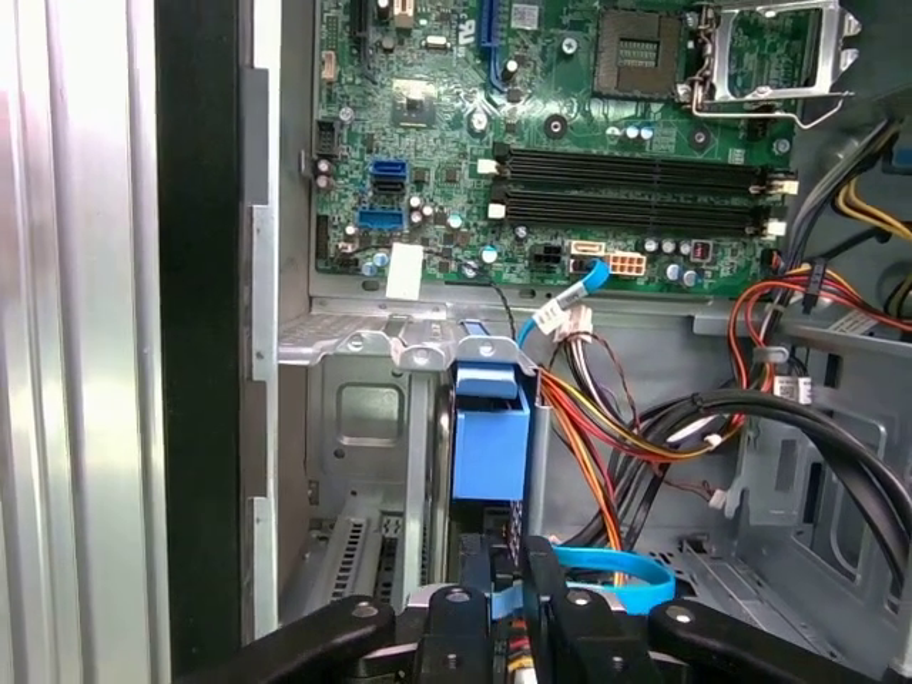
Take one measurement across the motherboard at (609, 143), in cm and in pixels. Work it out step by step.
Actual span ≈ 24.2 cm
Edge pixels: (315, 130), (789, 152)
Span in pixels = √((789 - 315)² + (152 - 130)²) = 475 px
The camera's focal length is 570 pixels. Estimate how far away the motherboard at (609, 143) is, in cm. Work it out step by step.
Distance from the camera = focal length × actual span / span in pixels = 570 × 24.2 / 475 = 29.0 cm
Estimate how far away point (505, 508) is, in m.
0.17
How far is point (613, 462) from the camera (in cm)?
27.7
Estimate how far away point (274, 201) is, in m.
0.14
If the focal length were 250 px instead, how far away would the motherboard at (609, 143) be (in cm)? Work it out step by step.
Distance from the camera = focal length × actual span / span in pixels = 250 × 24.2 / 475 = 12.7 cm
